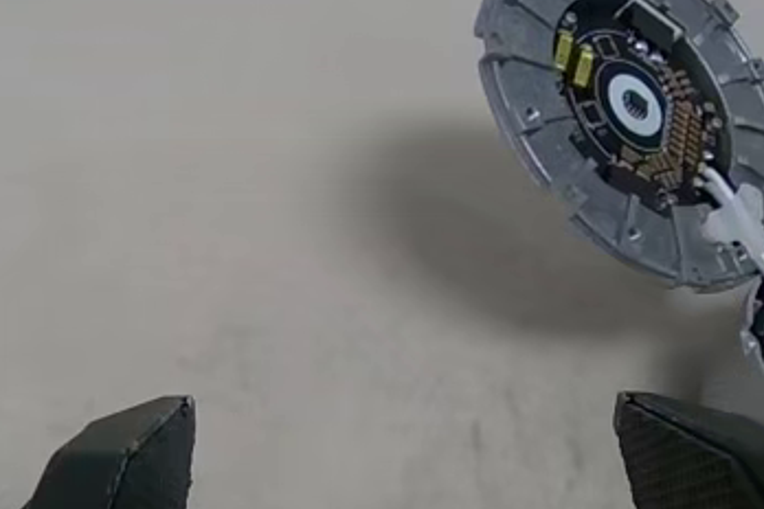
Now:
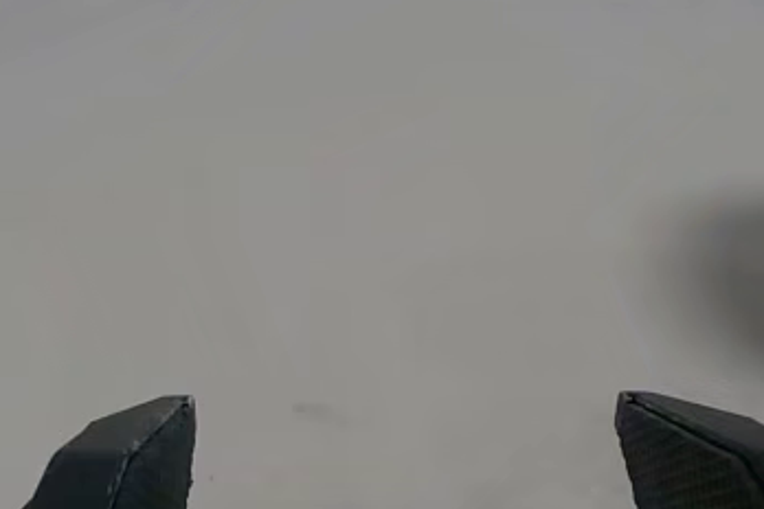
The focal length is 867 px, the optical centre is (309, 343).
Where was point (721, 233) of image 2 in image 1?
[399, 144]
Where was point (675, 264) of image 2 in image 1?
[344, 170]
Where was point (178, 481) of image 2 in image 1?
on the gripper
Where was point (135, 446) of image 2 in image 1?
on the gripper
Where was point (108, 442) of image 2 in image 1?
on the gripper
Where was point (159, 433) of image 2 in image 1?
on the gripper
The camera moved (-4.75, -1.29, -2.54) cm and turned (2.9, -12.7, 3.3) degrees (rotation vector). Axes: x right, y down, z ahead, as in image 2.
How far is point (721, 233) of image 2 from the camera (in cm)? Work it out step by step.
Same point in image 1: (399, 144)
Lens distortion: small
Without the rotation = (399, 144) rotated by (-2.9, 12.7, -3.3) degrees = (588, 171)
Shift in x = 588 − 721 = -133 px
Pixels from centre = 588 − 309 = 279 px
Depth = (focal length × move right − pixels from centre × move ahead) / shift = (867 × (-4.75) − 279 × (-2.54)) / (-133) = (-4118.25 − (-708.66)) / (-133) = -3409.59 / (-133) = 25.6 cm
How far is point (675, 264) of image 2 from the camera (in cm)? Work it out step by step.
Same point in image 1: (344, 170)
Lens distortion: small
Without the rotation = (344, 170) rotated by (-2.9, 12.7, -3.3) degrees = (531, 203)
Shift in x = 531 − 675 = -144 px
Pixels from centre = 531 − 309 = 222 px
Depth = (focal length × move right − pixels from centre × move ahead) / shift = (867 × (-4.75) − 222 × (-2.54)) / (-144) = (-4118.25 − (-563.88)) / (-144) = -3554.37 / (-144) = 24.7 cm
